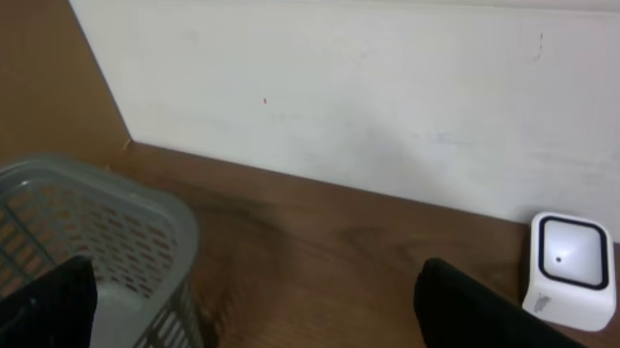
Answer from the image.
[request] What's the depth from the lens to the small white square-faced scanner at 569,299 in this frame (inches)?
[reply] The small white square-faced scanner at 569,299 sits about 19.5 in away.
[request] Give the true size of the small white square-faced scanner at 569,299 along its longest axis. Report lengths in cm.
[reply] That's around 13.8 cm.
